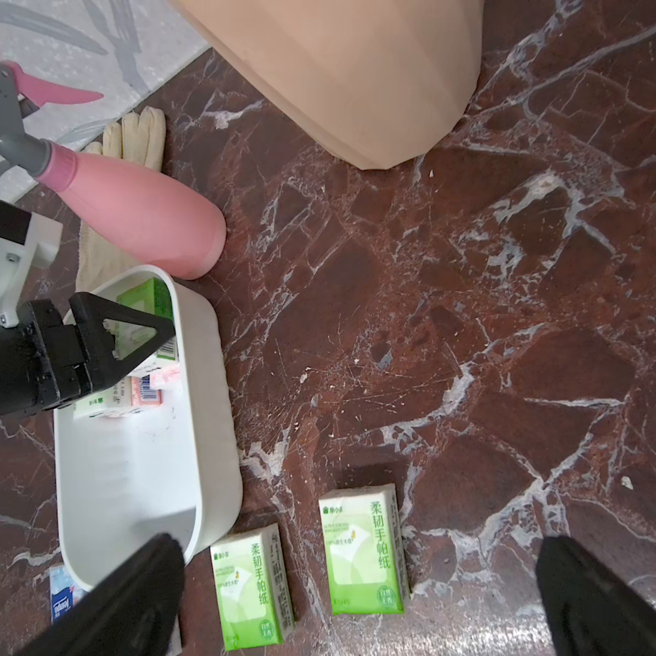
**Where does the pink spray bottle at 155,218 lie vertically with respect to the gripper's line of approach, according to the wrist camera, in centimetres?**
up: 2.7 centimeters

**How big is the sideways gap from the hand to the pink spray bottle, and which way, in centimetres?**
left: 18.2 centimeters

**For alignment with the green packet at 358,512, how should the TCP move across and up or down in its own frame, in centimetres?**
left: 0.2 centimeters, down: 13.8 centimeters

